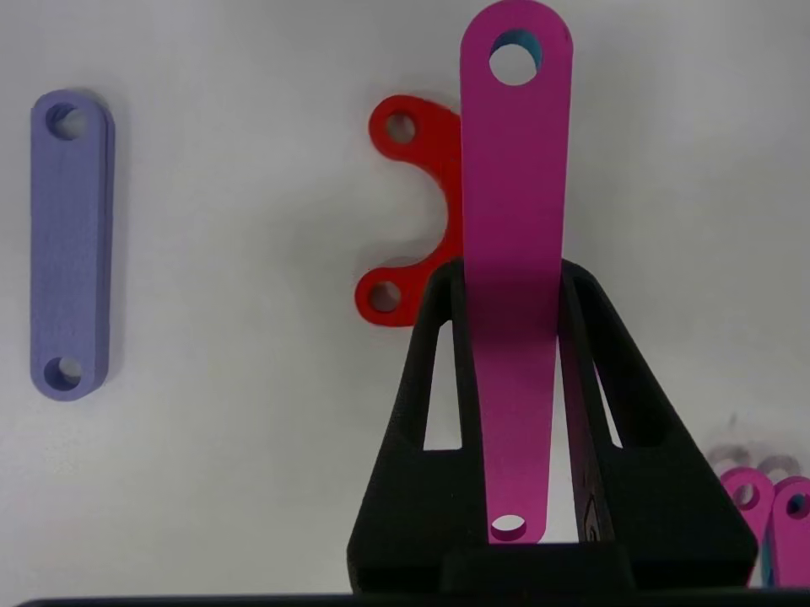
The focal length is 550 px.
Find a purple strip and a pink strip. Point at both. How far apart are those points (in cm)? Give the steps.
Purple strip: pixel (69, 245), depth ~ 15.5 cm
Pink strip: pixel (515, 212), depth ~ 11.2 cm
Difference in the image plane ~ 12.5 cm
Depth difference = 15.5 - 11.2 = 4.3 cm
Total distance = sqrt(difference in the image plane**2 + depth difference**2) = sqrt(12.5**2 + 4.3**2) = 13.2 cm
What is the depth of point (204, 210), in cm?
16.6
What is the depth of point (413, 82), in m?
0.168
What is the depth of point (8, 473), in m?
0.167
